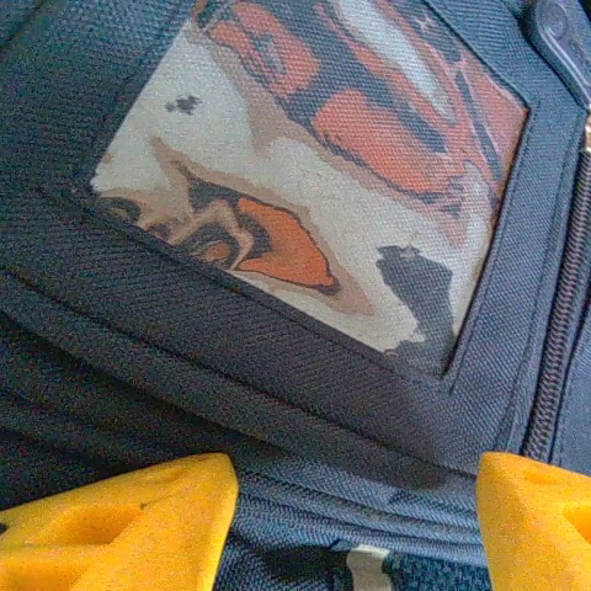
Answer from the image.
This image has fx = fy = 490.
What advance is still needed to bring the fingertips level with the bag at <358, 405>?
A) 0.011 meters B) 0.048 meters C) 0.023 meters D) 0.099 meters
A

